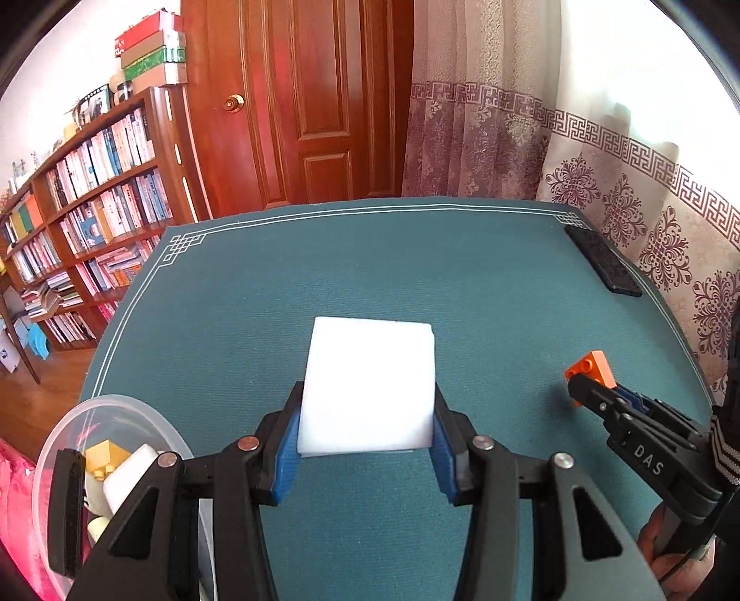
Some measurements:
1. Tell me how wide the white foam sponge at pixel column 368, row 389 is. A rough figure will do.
0.05 m
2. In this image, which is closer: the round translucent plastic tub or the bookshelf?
the round translucent plastic tub
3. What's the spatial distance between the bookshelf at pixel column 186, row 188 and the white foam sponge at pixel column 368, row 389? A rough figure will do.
1.06 m
